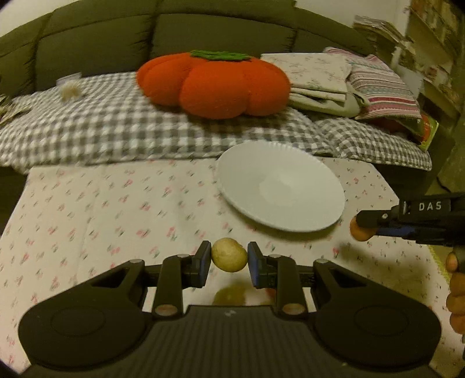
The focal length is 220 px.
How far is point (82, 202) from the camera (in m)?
0.291
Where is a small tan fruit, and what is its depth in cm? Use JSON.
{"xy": [229, 254], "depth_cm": 13.8}
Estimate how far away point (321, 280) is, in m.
0.079
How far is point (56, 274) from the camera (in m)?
0.199
